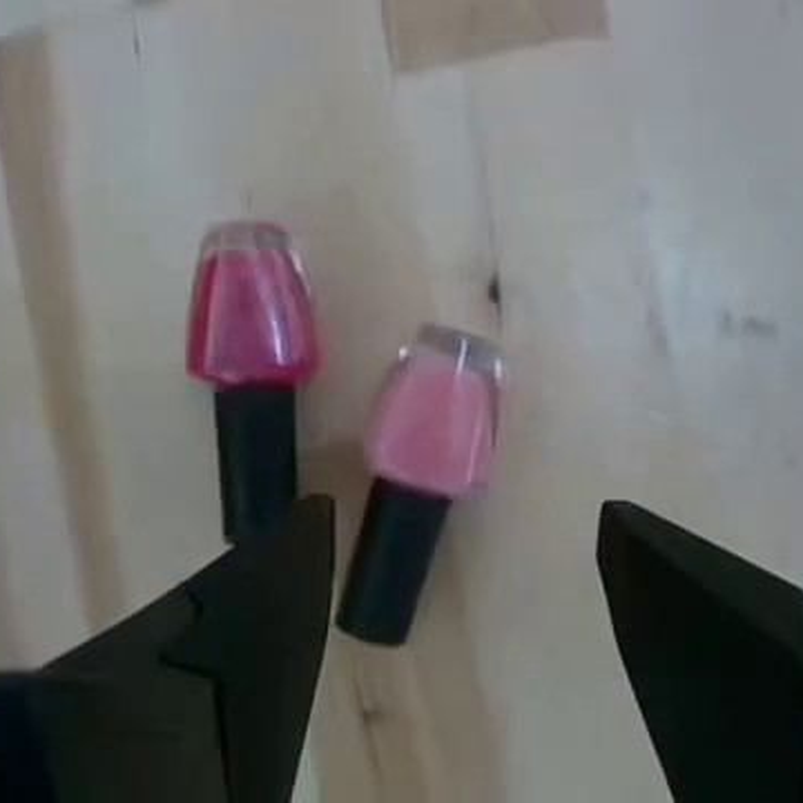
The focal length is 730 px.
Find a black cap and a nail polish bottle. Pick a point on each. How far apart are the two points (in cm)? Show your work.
Black cap: pixel (402, 527), depth: about 14.7 cm
Nail polish bottle: pixel (431, 436), depth: about 14.9 cm
Difference across the image: about 1.9 cm
Depth difference = 14.9 - 14.7 = 0.2 cm
Distance = sqrt(difference across the image^2 + depth difference^2) = sqrt(1.9^2 + 0.2^2) = 1.9 cm
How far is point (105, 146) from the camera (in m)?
0.160
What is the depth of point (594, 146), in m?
0.153
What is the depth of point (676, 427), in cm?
15.4
